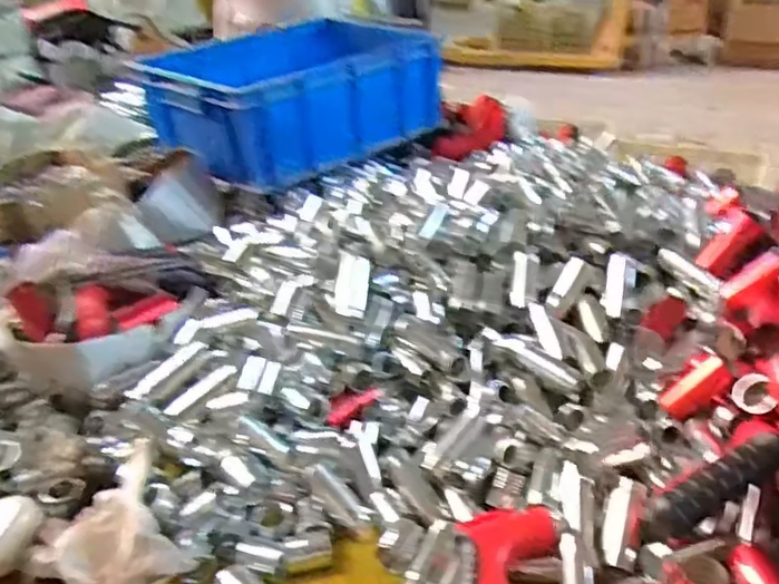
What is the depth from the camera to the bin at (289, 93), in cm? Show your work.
Edges: (151, 124), (440, 61)
True size across the line of sight ≈ 46.5 cm
Size in the image = √((440 - 151)² + (124 - 61)²) = 296 px
Focal length ≈ 720 px
Depth = focal length × true size / size in the image = 720 × 46.5 / 296 = 113.1 cm
